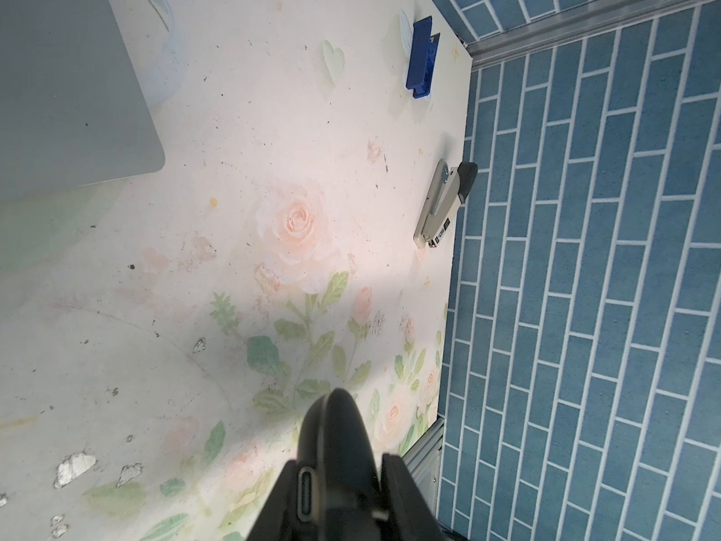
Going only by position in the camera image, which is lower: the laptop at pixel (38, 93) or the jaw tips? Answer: the jaw tips
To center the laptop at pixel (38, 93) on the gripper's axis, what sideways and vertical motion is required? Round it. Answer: left 15cm / up 10cm
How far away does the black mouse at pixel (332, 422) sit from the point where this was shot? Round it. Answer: 9cm
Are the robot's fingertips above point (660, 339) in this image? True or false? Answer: false
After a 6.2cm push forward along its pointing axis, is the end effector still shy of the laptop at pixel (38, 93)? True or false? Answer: true
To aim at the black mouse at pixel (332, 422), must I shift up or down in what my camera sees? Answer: up
